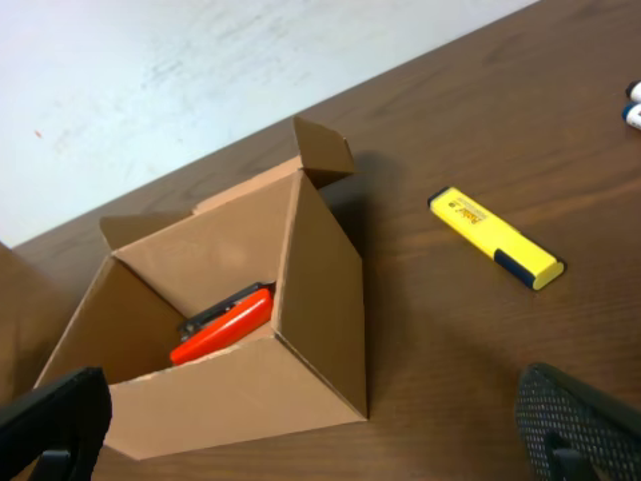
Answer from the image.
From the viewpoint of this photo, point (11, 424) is 0.066 m away.
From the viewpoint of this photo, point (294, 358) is 0.211 m away.
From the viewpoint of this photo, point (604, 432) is 0.069 m away.
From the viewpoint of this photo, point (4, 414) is 0.068 m away.
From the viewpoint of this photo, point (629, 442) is 0.063 m away.
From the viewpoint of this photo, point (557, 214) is 0.289 m away.
